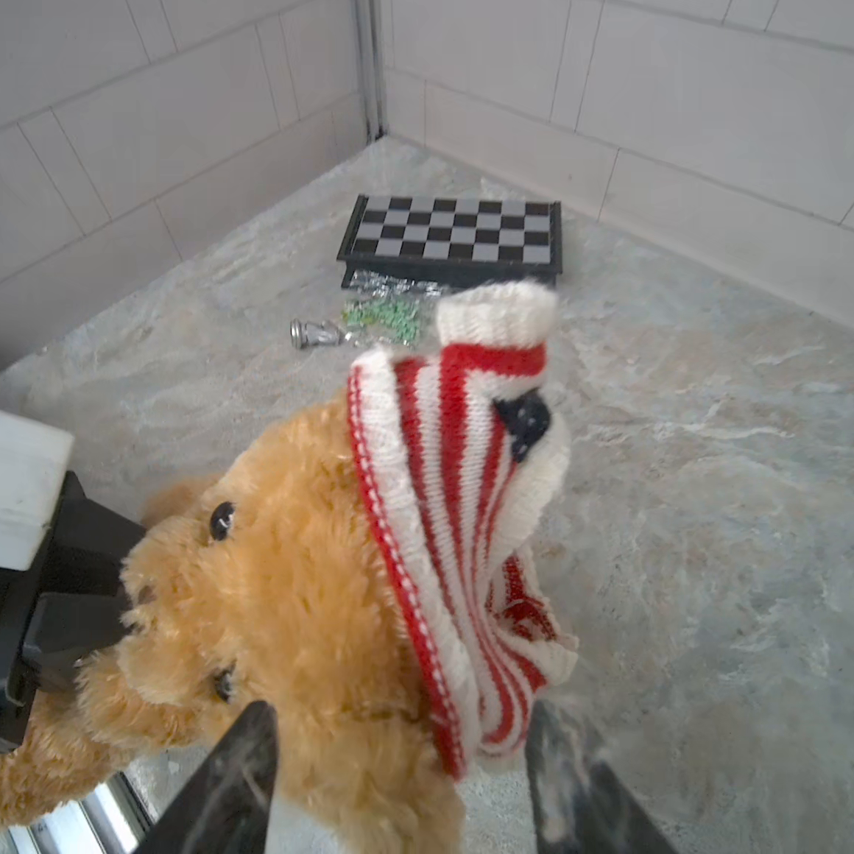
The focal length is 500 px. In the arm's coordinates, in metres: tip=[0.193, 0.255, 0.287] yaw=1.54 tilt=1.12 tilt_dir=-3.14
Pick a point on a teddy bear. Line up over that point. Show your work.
Teddy bear: at (327, 576)
Spot straight below the gripper: (398, 756)
Error right in the image ≈ -0.017 m
Error up in the image ≈ 0.035 m
Image right, in the arm's axes = (cos(yaw), sin(yaw)) = (cos(1.54), sin(1.54)) = (0.031, 1.000)
Image up, in the arm's axes = (-sin(yaw), cos(yaw)) = (-1.000, 0.031)
Move = error right * image right + error up * image up = -0.017 * (0.031, 1.000) + 0.035 * (-1.000, 0.031) = (-0.036, -0.016) m
Goal = tip + move = (0.193, 0.255) + (-0.036, -0.016) = (0.157, 0.239) m
Length of the move = sqrt((-0.036)^2 + (-0.016)^2) = 0.039 m
Already lined up (within 0.02 m)? 0.039 >= 0.02, so no
